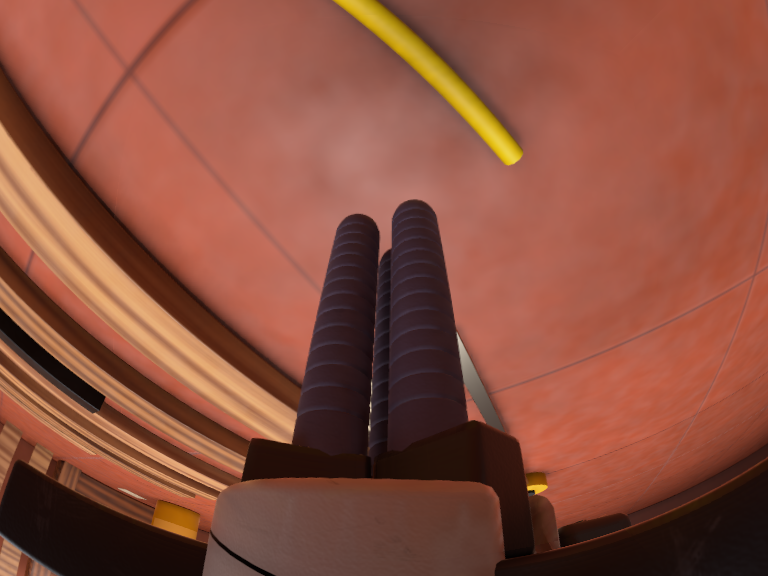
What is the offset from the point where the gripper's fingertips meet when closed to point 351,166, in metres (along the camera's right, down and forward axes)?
(-0.024, -0.057, 0.081)

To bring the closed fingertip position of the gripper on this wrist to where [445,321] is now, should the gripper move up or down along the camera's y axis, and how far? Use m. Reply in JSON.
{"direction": "down", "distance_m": 0.031}

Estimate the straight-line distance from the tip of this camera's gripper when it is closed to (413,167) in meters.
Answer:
0.100

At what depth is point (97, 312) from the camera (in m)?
0.272

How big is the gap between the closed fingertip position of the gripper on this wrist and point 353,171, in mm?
103

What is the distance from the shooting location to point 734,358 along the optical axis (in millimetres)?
390

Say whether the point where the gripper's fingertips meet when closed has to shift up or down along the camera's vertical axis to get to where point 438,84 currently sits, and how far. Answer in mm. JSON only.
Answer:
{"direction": "up", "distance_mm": 90}

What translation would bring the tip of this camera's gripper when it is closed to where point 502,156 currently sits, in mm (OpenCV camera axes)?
(71, -59, 59)

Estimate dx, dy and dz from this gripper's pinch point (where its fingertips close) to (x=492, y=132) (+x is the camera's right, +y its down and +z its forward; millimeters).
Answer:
(62, -69, 47)

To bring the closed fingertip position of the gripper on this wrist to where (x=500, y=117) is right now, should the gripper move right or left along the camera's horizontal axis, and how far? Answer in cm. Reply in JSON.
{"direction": "right", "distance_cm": 7.1}

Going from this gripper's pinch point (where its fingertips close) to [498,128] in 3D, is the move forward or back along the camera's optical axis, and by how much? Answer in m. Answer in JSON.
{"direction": "forward", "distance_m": 0.046}

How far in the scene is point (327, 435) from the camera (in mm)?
65

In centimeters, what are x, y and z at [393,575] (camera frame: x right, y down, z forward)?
(0.1, 3.1, 2.9)

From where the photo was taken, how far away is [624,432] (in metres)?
0.542

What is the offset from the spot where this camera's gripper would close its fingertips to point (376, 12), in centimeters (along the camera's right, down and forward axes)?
(-0.7, -12.1, 0.3)

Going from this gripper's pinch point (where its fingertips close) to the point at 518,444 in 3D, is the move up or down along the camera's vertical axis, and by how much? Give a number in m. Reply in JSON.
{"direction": "down", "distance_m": 0.052}

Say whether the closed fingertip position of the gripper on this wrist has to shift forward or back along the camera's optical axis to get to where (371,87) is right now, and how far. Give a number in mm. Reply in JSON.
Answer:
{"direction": "forward", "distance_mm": 45}

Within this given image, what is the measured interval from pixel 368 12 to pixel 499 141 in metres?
0.107
